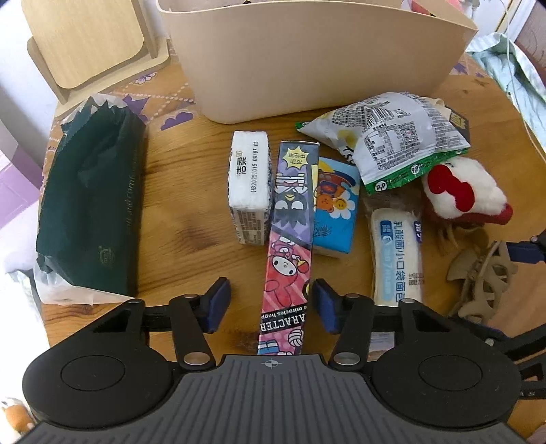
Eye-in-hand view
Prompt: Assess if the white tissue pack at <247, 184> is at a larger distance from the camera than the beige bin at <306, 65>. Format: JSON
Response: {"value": false}

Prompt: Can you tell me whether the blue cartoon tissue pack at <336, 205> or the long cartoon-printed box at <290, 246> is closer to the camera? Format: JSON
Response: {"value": "long cartoon-printed box"}

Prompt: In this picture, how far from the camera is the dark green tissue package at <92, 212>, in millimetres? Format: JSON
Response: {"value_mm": 131}

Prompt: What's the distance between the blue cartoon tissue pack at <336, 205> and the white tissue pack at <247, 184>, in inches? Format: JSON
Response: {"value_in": 2.2}

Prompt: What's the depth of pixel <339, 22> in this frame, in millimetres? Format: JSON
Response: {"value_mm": 103}

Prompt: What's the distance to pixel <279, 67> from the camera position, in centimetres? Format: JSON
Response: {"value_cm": 13.7}

